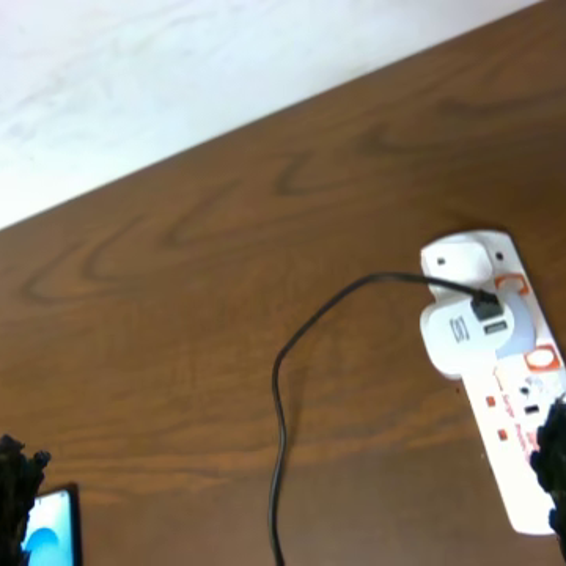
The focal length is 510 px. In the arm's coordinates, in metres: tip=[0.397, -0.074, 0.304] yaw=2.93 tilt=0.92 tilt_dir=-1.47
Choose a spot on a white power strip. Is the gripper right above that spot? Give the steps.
White power strip: at (494, 352)
Going straight down, the gripper lands at: (436, 504)
Gap right in the image ≈ 0.053 m
Gap up in the image ≈ 0.087 m
Image right, in the arm's axes = (cos(yaw), sin(yaw)) = (cos(2.93), sin(2.93)) = (-0.978, 0.210)
Image up, in the arm's axes = (-sin(yaw), cos(yaw)) = (-0.210, -0.978)
Move = gap right × image right + gap up × image up = 0.053 × (-0.978, 0.210) + 0.087 × (-0.210, -0.978) = (-0.070, -0.074) m
Goal = tip + move = (0.397, -0.074) + (-0.070, -0.074) = (0.327, -0.148) m
Length of the move = √((-0.070)² + (-0.074)²) = 0.102 m
Lined up (within 0.02 m)? 0.102 ≥ 0.02, so no
